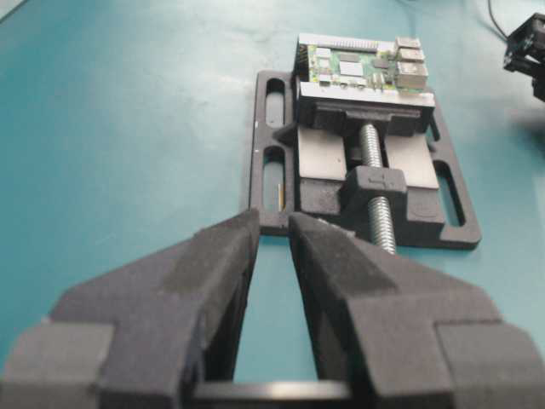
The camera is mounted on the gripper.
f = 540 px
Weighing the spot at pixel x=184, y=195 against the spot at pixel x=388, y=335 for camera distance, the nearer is the spot at pixel x=388, y=335.
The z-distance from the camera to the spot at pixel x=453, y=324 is 3.0 inches.
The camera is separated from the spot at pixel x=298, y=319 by 13.6 inches.
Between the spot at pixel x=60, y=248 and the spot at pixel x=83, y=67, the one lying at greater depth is the spot at pixel x=83, y=67.
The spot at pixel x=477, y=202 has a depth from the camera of 17.0 inches.
